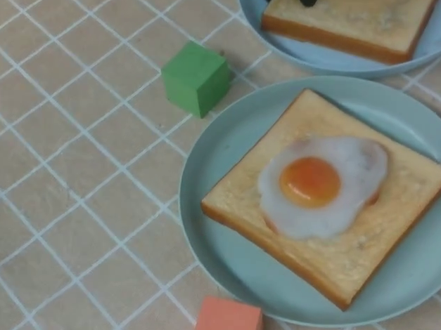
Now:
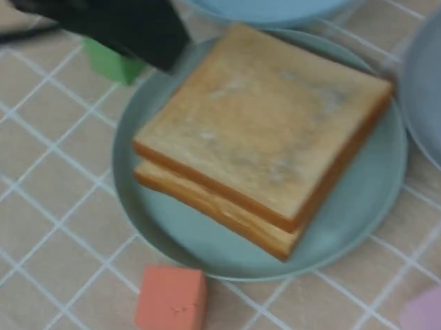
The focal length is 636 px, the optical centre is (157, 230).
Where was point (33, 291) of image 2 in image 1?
[89, 307]
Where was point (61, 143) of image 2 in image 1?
[131, 166]
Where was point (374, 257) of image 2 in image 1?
[438, 318]
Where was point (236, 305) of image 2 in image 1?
out of view
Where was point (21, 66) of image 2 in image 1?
[99, 88]
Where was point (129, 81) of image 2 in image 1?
[203, 114]
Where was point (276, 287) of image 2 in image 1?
out of view
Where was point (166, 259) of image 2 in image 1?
[224, 292]
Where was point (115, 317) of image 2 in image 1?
out of view
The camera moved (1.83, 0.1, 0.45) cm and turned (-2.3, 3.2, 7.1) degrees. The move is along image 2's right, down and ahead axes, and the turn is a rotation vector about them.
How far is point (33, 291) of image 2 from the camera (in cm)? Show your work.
Same point in image 1: (89, 307)
Lens distortion: small
Without the rotation = (89, 307) rotated by (2.3, -3.2, -7.1) degrees = (62, 292)
Parallax in x = 62 − 33 = 29 px
Pixels from centre = 62 − 157 = -95 px
Depth = (focal length × move right − pixels from centre × move ahead) / parallax = (636 × 1.83 − (-95) × 0.45) / 29 = (1163.88 − (-42.75)) / 29 = 1206.63 / 29 = 41.6 cm
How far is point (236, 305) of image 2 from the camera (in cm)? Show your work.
Same point in image 1: out of view, so can't triangulate
Estimated depth ≈ 39.1 cm
